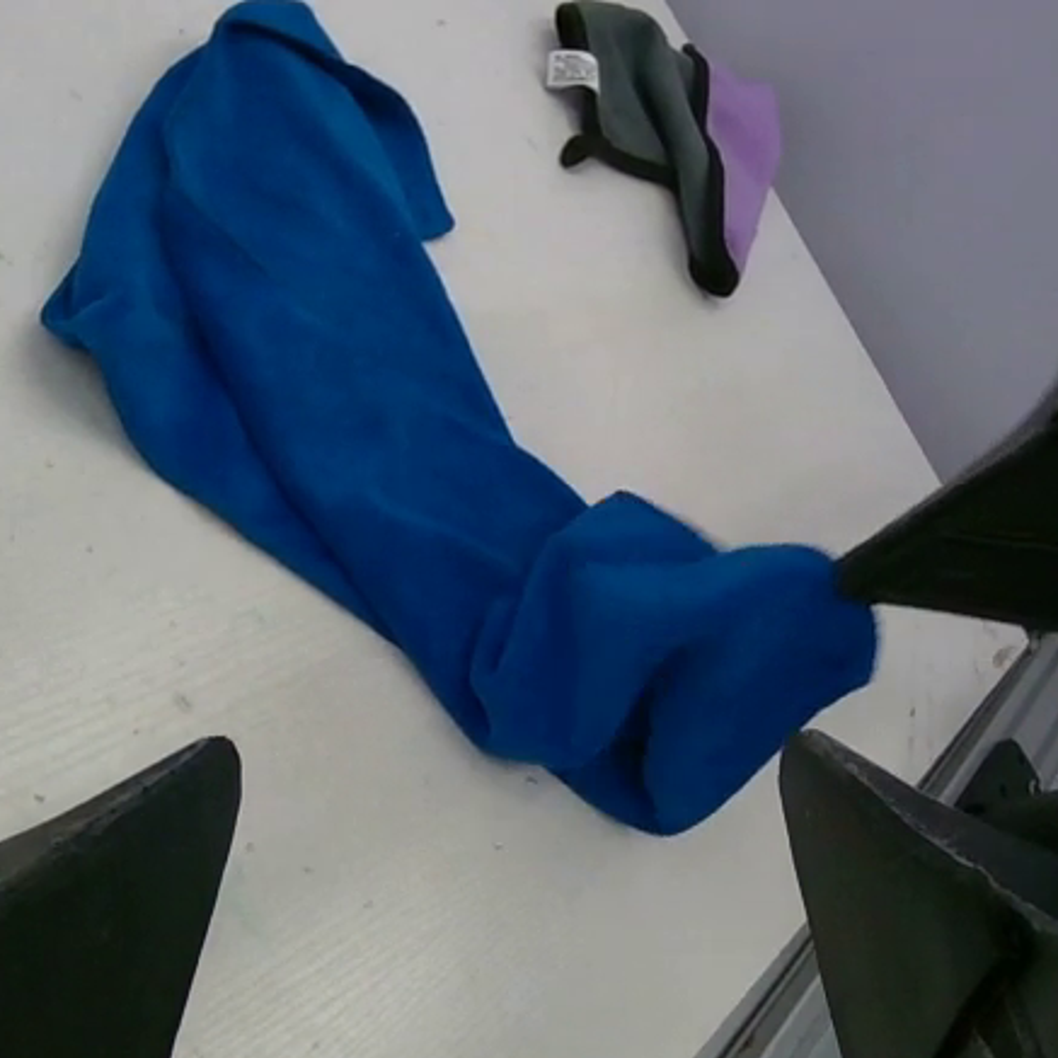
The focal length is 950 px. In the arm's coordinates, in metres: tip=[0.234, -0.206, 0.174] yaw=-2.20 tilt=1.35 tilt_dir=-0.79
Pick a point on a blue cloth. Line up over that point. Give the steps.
Blue cloth: pixel (253, 291)
Going straight down, the gripper lands at: (173, 883)
Gap right in the picture ≈ -0.012 m (measured parallel to the ground, though from here the point appears right of the landing spot)
Gap up in the picture ≈ 0.212 m
Picture right, in the arm's axes = (cos(yaw), sin(yaw)) = (cos(-2.20), sin(-2.20)) = (-0.589, -0.808)
Picture up, in the arm's axes = (-sin(yaw), cos(yaw)) = (0.808, -0.589)
Move = gap right × picture right + gap up × picture up = -0.012 × (-0.589, -0.808) + 0.212 × (0.808, -0.589) = (0.178, -0.115) m
Goal = tip + move = (0.234, -0.206) + (0.178, -0.115) = (0.412, -0.321) m
Distance to move = √(0.178² + (-0.115)²) = 0.212 m
Lined up already (within 0.02 m)? 0.212 ≥ 0.02, so no
